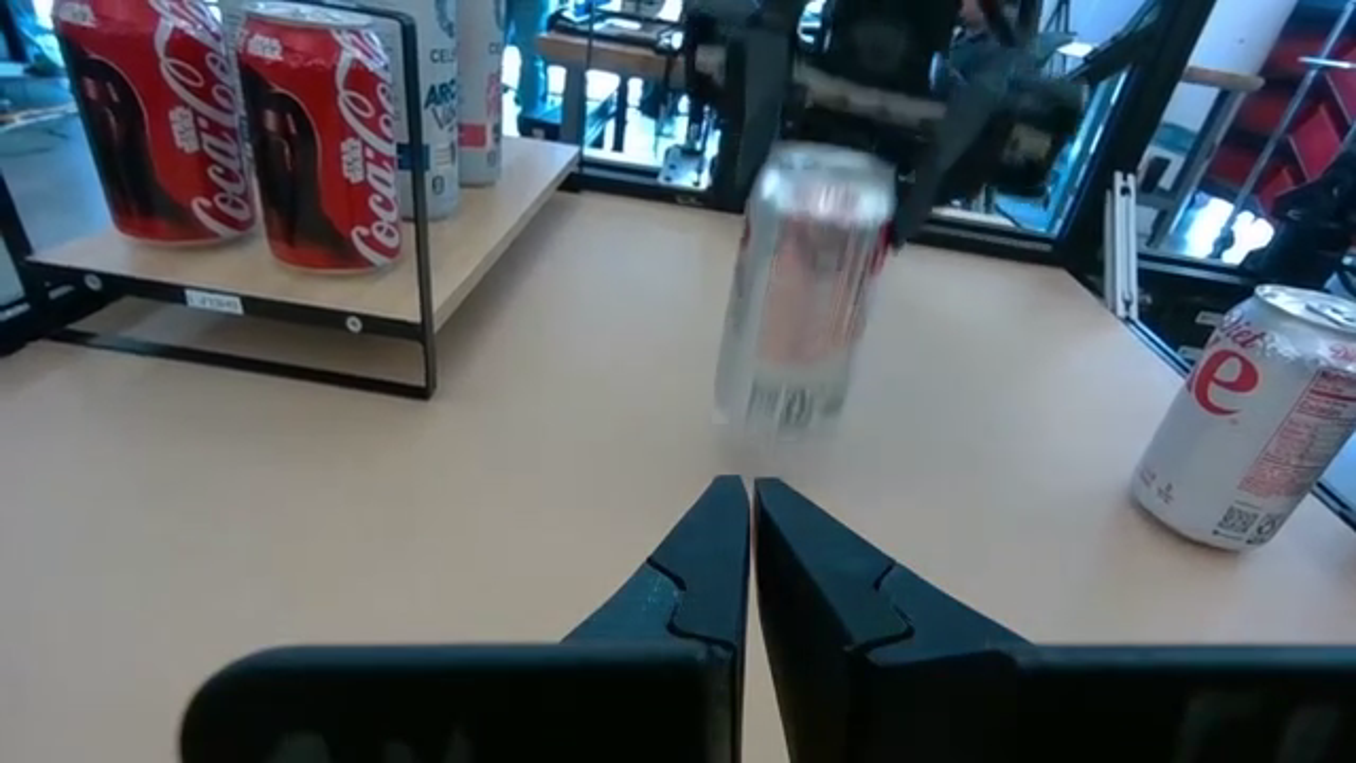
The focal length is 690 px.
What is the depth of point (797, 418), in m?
0.292
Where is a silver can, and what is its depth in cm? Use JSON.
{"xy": [821, 200], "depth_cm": 25.0}
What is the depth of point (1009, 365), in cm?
51.3
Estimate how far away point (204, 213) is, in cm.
35.5
